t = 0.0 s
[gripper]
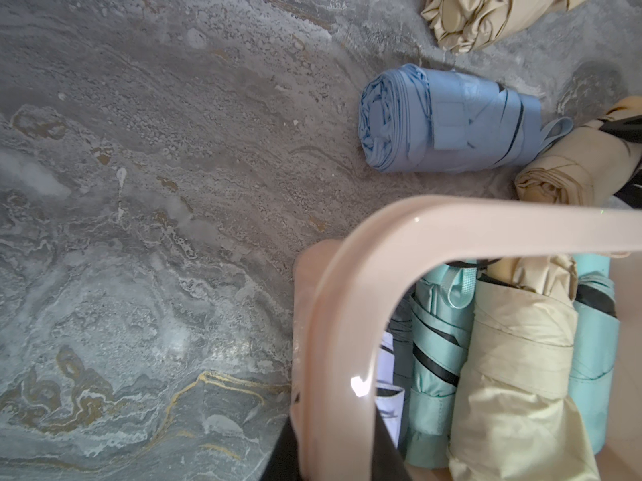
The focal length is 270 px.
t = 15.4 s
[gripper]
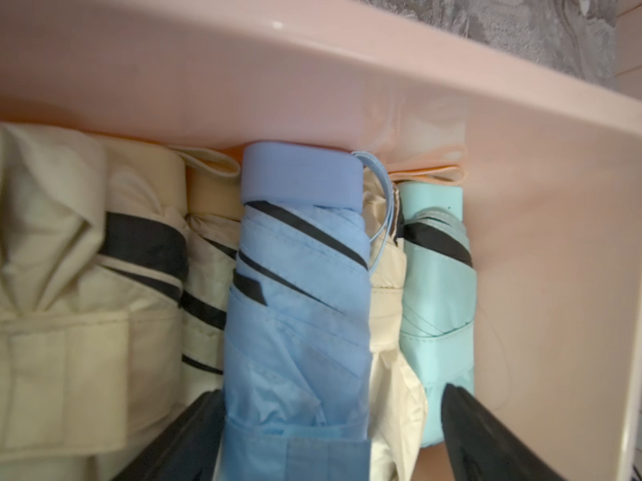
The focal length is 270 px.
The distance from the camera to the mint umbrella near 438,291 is 14.6 centimetres.
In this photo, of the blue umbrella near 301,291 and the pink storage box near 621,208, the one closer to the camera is the blue umbrella.
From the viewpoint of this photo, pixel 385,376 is 12.8 centimetres away.
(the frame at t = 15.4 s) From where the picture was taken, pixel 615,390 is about 11.9 centimetres away.
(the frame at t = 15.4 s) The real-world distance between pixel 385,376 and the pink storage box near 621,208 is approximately 12.7 centimetres.
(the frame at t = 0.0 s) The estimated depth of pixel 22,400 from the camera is 15.7 centimetres.
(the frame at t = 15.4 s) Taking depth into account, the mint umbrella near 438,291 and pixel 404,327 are 2.7 centimetres apart.
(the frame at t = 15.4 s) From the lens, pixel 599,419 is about 12.4 centimetres away.
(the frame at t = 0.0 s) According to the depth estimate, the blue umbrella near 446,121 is 16.3 centimetres from the camera.
